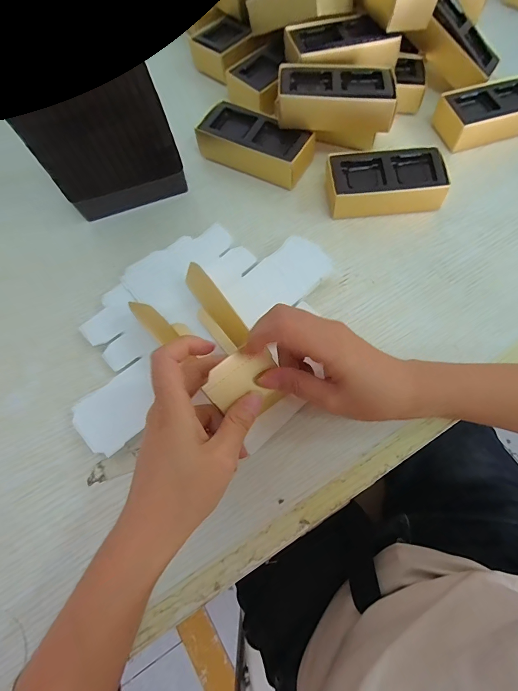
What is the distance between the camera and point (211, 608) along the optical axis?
81.2 centimetres

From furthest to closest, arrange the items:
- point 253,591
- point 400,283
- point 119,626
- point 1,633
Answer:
point 253,591
point 400,283
point 1,633
point 119,626

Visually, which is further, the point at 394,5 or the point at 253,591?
the point at 253,591

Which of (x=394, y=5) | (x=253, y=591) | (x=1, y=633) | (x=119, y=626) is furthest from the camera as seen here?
(x=253, y=591)

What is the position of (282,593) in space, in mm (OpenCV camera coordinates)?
(34, 321, 419)

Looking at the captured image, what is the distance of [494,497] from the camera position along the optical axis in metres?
0.377

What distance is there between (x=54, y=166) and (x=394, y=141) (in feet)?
1.176

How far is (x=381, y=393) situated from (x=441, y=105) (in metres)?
0.366

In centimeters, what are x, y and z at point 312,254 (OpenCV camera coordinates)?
(5.5, -8.3, 33.1)

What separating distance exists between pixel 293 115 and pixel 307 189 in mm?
68

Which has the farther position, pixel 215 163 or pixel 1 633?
pixel 215 163

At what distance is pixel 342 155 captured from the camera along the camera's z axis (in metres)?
0.358

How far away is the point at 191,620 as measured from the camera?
2.661ft

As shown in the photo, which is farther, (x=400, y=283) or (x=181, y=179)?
(x=181, y=179)

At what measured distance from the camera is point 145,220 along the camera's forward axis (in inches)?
15.16

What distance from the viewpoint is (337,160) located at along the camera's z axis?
358mm

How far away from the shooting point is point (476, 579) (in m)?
0.266

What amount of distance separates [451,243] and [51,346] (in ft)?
1.283

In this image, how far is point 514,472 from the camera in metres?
0.407

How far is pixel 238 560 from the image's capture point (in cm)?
23.9

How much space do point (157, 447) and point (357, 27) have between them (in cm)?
53.7

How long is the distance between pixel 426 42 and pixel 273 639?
723mm

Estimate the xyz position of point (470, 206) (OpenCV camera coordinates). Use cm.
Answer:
(22.8, -14.6, 35.7)
